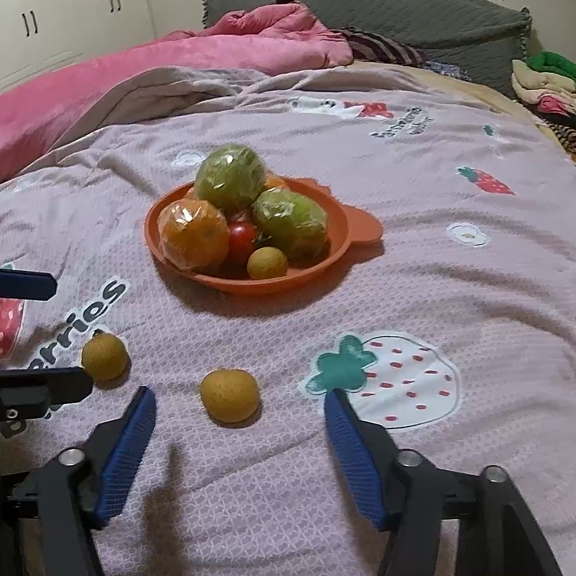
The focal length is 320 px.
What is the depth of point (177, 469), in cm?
12.7
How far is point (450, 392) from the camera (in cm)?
12.8
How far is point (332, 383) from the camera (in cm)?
14.4
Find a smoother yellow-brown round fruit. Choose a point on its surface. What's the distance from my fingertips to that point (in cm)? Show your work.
Where the fingertips would meet: pixel (242, 402), depth ≈ 12.9 cm
Smoother yellow-brown round fruit: pixel (229, 394), depth ≈ 13.7 cm
Ahead = object depth − fingertip depth = 13.7 − 12.9 = 0.8 cm
Right of the fingertips ≈ -0.6 cm
Down from the fingertips ≈ -0.1 cm
Straight-line distance = √(ahead² + right² + down²) = √(0.8² + (-0.6)² + (-0.1)²) = 1.0 cm
